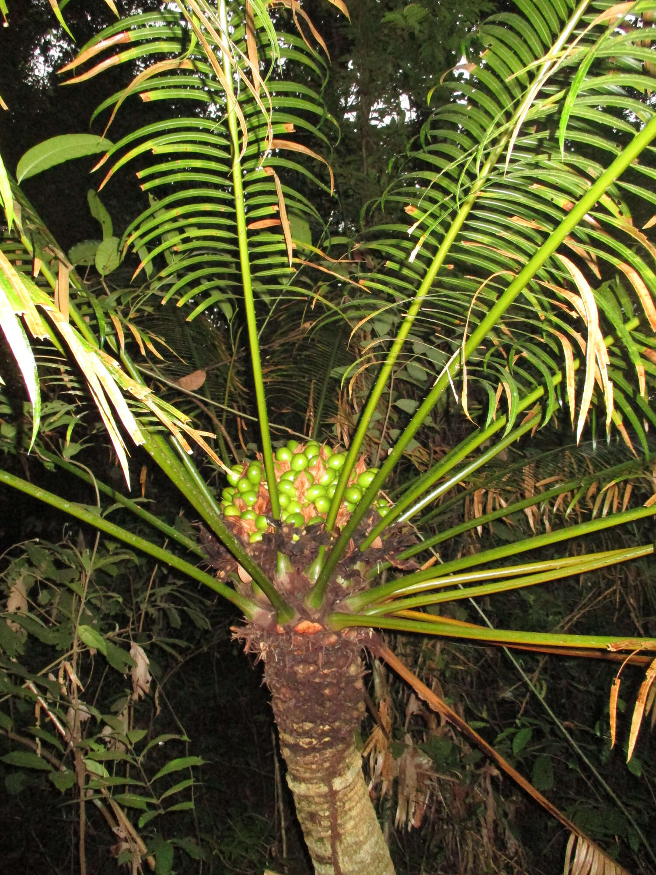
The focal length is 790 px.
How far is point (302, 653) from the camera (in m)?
1.940
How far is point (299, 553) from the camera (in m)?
1.953
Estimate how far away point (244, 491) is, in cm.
208.7
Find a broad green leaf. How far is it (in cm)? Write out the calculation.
Pixel: (58, 152)
Endpoints: (15, 168), (103, 137)
Size in the image = √((103 − 15)² + (168 − 137)²) = 93 px
Real size ≈ 18.0 cm
Depth = focal length × real size ÷ size in the image = 790 × 18.0 ÷ 93 = 152.9 cm
